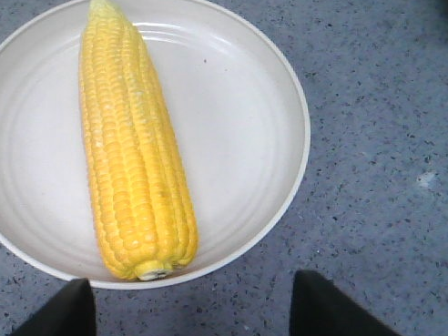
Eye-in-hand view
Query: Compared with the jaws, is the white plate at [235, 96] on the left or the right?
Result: right
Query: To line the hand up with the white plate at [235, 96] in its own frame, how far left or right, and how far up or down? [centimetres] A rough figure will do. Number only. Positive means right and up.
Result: 3, 2
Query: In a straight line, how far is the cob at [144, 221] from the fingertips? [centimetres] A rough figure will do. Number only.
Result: 8
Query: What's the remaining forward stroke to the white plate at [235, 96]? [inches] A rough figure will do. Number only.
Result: 7
